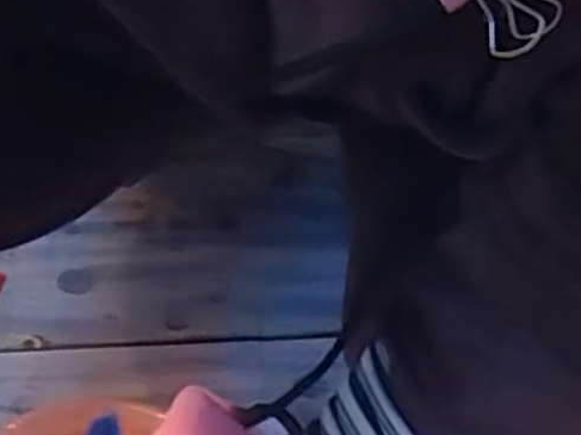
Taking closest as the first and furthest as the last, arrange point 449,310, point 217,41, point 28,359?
point 217,41 → point 449,310 → point 28,359

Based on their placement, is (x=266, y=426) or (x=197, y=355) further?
(x=197, y=355)

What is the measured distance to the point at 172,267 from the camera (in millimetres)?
771

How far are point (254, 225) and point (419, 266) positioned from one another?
1.350 ft

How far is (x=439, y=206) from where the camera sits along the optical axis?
0.382 metres

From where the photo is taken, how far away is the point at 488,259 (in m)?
0.341

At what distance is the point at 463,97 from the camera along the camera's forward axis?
0.898 feet

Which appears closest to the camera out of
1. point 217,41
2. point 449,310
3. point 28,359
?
point 217,41

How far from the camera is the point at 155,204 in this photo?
2.590 ft

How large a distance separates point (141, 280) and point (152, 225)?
0.175ft

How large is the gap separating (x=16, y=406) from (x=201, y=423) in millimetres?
432

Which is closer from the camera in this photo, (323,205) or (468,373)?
(468,373)

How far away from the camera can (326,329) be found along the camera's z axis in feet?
2.422

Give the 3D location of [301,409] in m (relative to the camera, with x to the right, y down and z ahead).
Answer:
(0.010, 0.174, 0.751)

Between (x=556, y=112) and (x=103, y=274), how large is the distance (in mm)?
577

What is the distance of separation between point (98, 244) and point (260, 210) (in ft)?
0.505

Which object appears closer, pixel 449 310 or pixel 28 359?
pixel 449 310

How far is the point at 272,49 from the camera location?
32.8cm

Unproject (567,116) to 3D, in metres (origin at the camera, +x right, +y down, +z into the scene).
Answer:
(0.085, -0.031, 0.259)

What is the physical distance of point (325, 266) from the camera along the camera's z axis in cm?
75.7

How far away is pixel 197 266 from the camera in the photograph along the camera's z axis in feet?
2.528

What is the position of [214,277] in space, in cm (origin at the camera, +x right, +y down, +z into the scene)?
(-7.0, 5.5, 76.7)

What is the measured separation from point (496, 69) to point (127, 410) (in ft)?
1.854
